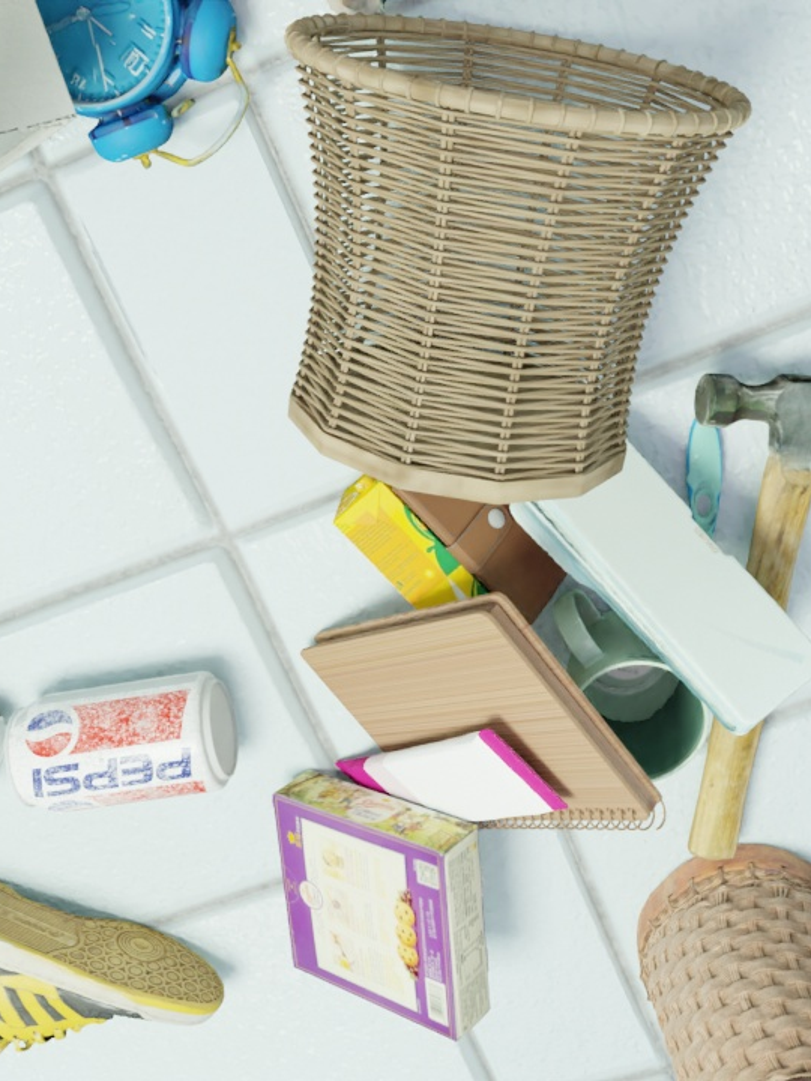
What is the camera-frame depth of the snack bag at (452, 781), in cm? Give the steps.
Edges: (338, 763), (566, 809)
Real size across the line of sight ≈ 14.7 cm
Apparent size = √((566 - 338)² + (809 - 763)²) = 233 px
Focal length ≈ 1380 px
Distance = focal length · real size / apparent size = 1380 · 14.7 / 233 = 87.1 cm
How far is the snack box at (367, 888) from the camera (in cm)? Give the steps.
Edges: (297, 776), (457, 1037)
Real size across the line of sight ≈ 20.4 cm
Apparent size = √((457 - 297)² + (1037 - 776)²) = 306 px
Distance = focal length · real size / apparent size = 1380 · 20.4 / 306 = 92.0 cm
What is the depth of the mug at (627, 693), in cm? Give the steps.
Edges: (559, 593), (689, 758)
Real size across the line of sight ≈ 13.0 cm
Apparent size = √((689 - 559)² + (758 - 593)²) = 210 px
Distance = focal length · real size / apparent size = 1380 · 13.0 / 210 = 85.4 cm
